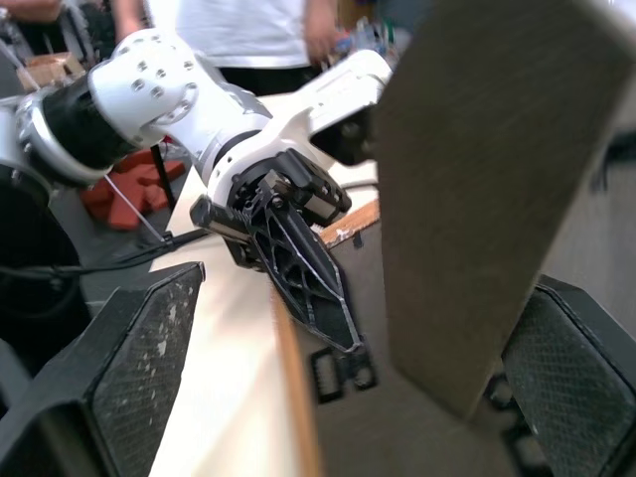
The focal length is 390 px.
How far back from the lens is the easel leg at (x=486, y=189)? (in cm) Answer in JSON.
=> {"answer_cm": 6.3}
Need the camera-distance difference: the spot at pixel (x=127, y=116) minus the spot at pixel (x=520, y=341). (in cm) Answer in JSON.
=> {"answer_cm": 15.9}
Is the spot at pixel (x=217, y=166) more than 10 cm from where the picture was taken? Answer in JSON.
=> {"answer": true}
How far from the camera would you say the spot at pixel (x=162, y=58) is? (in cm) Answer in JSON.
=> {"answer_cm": 22.9}
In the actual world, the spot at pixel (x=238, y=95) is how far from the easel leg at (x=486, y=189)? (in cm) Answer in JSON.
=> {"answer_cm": 21.5}
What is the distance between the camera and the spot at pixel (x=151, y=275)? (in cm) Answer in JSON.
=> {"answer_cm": 8.7}
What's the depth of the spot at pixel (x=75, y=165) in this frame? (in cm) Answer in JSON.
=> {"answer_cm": 25.6}
